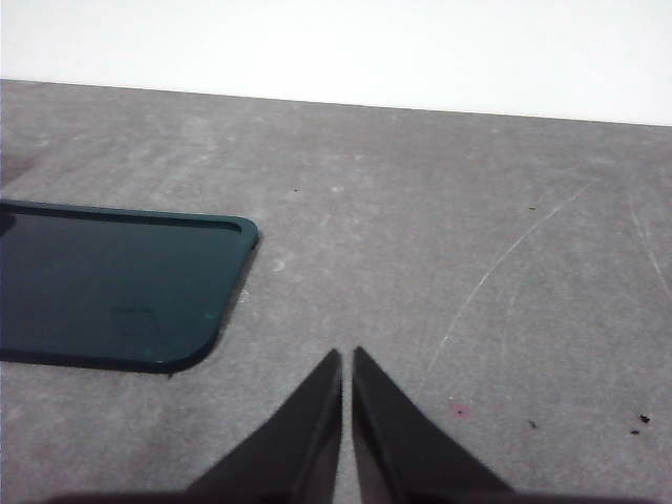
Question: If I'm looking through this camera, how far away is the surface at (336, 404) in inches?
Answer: 3.9 inches.

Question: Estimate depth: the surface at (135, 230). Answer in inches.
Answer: 14.9 inches.

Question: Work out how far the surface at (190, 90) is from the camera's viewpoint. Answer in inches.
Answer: 27.5 inches.

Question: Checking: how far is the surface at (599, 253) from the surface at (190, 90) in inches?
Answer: 23.0 inches.

